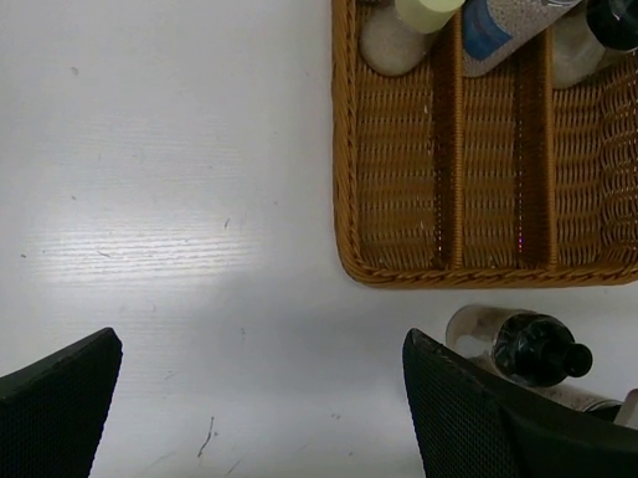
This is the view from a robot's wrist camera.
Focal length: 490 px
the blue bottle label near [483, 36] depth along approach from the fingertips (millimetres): 333
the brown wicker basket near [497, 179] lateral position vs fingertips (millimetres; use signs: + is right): 218
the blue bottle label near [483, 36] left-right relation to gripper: right
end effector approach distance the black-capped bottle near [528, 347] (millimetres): 117
